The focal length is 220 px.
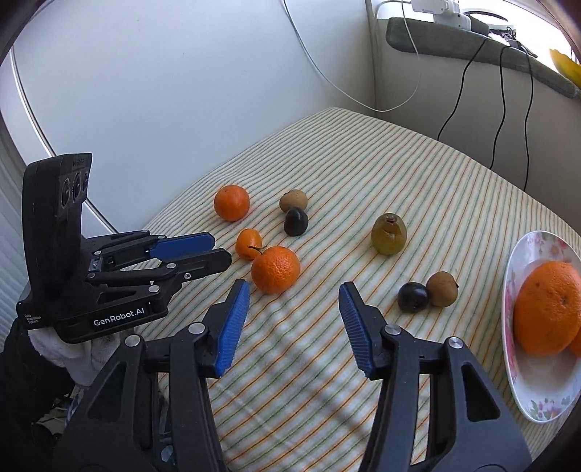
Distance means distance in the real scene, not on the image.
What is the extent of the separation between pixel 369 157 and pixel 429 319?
0.21 metres

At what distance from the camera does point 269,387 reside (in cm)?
12.7

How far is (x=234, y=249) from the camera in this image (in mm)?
213

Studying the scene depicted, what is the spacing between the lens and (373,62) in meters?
0.40

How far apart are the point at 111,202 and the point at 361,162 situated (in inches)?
13.51

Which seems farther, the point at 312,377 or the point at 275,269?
the point at 275,269

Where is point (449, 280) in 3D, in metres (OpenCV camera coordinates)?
(0.113, 0.036, 0.128)

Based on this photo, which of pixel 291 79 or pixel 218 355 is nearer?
pixel 218 355

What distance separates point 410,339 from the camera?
70mm

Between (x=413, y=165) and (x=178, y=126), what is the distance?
31.2 centimetres

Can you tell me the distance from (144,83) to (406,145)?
1.179 ft

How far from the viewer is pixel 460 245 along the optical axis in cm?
16.5

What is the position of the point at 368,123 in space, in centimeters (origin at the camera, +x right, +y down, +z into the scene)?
(12.6, -17.4, 32.4)

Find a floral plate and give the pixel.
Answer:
(523,381)

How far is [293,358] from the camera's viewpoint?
5.41 inches

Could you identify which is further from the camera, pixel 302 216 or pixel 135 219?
pixel 135 219

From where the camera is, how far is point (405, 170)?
0.786 feet

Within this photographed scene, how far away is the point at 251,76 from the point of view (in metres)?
0.28
